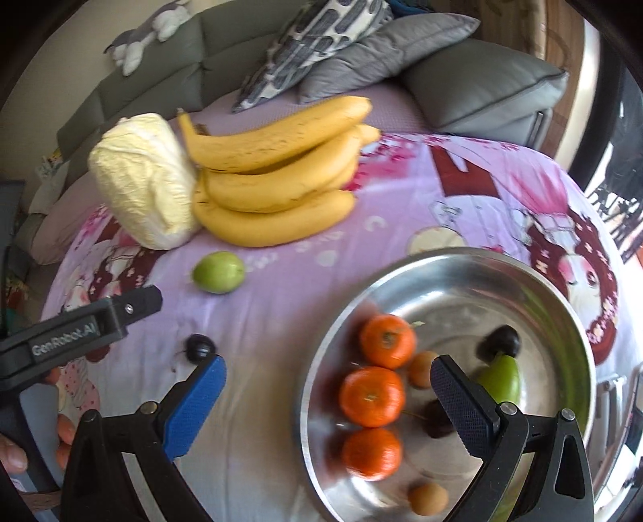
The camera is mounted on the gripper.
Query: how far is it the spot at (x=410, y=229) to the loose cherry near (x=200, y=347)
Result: about 21.7 centimeters
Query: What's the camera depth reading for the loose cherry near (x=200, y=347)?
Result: about 18.2 centimeters
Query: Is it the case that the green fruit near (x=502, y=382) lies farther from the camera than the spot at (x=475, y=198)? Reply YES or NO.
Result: NO
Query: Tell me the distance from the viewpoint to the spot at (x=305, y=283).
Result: about 21.1 centimeters
